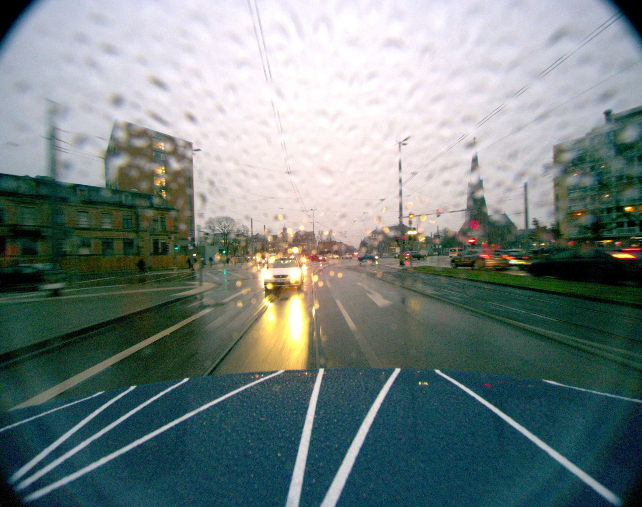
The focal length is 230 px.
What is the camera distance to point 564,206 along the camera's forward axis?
46.1m

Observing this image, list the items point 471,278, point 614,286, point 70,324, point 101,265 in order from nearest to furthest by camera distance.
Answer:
point 70,324 → point 614,286 → point 471,278 → point 101,265

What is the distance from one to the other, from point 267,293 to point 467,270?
13.8 meters

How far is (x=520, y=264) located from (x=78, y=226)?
5564 centimetres

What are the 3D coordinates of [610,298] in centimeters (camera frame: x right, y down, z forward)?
(844, 123, 660)

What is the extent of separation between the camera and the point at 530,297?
7568 mm

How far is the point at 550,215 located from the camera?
39842mm

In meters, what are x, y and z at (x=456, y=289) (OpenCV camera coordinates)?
(5.55, 1.38, 9.34)

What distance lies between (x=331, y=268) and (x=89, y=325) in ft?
70.5

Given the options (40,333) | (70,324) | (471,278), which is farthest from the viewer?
(471,278)

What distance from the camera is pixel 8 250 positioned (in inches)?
1331

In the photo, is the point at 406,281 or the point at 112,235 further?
the point at 112,235

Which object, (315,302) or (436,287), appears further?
(436,287)

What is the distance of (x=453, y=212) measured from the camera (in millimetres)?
25094

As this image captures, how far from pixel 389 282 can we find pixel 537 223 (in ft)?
116

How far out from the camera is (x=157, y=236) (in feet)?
136

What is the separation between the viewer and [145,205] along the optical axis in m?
40.1

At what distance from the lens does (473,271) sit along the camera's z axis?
14937 mm

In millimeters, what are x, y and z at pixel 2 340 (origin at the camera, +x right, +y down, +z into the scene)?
(-6863, 1806, 4833)

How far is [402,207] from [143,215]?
142ft

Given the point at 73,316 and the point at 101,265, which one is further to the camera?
the point at 101,265

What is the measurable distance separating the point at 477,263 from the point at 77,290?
25.3 meters

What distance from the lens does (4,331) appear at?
213 inches
